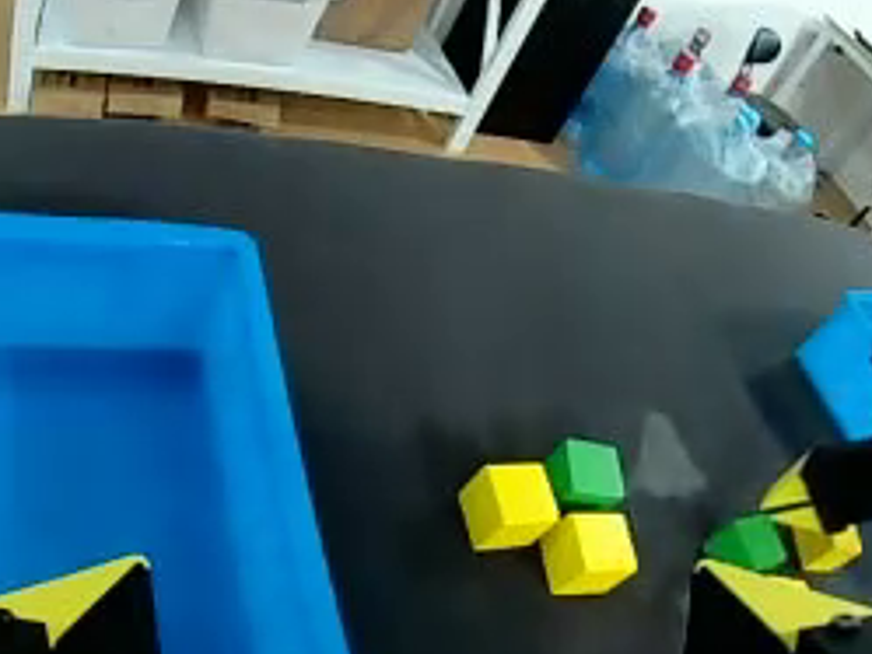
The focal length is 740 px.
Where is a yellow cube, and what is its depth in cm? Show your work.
Position in the image: (506, 498)
Endpoints: (465, 512), (551, 499)
Apparent span = √((551 − 465)² + (512 − 499)²) = 87 px
True span ≈ 3.9 cm
Distance from the camera = focal length × true span / apparent span = 740 × 3.9 / 87 = 33.2 cm
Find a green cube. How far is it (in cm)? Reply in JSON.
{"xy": [583, 470], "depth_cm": 34.2}
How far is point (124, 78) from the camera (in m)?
1.508
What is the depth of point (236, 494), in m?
0.273
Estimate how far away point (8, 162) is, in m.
0.358
